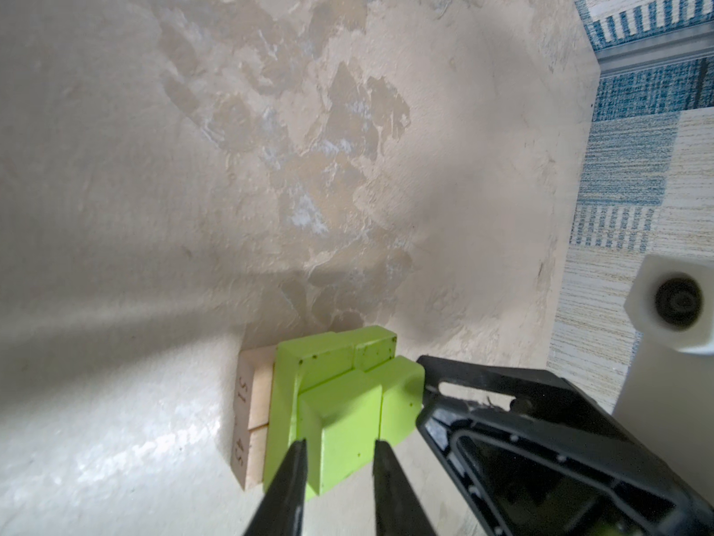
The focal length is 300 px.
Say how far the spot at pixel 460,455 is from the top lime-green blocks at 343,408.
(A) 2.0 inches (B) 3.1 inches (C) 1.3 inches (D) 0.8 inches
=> A
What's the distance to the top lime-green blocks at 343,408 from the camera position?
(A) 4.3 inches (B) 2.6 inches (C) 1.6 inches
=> A
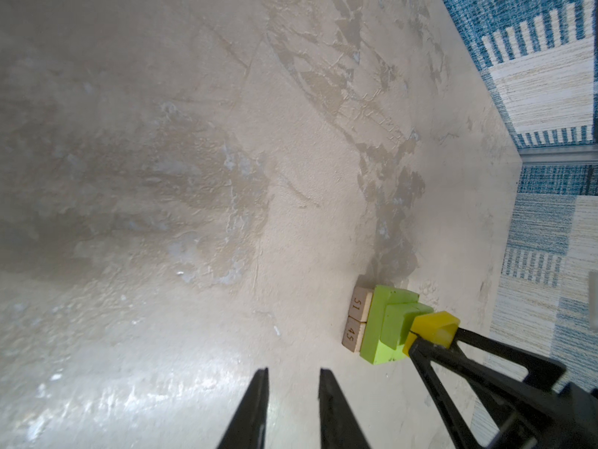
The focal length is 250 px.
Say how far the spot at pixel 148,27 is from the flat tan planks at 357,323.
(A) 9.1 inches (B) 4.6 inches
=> A
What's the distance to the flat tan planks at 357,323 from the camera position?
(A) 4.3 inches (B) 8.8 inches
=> B
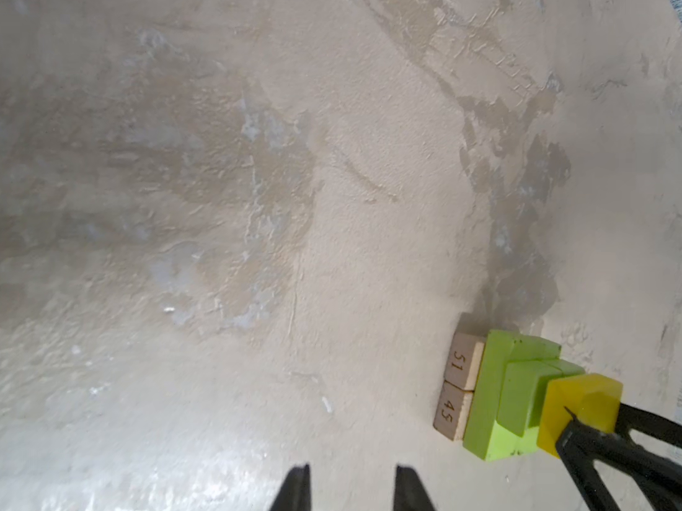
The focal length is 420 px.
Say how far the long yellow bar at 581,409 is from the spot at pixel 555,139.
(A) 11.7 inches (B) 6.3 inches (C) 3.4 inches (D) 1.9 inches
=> B
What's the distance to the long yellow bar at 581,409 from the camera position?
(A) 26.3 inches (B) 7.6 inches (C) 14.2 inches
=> B
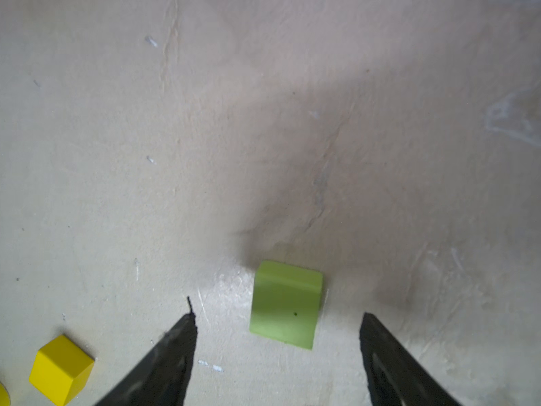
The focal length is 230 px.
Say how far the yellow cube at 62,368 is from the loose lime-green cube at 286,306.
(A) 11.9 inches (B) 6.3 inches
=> B
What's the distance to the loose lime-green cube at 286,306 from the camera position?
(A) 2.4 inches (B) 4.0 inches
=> B
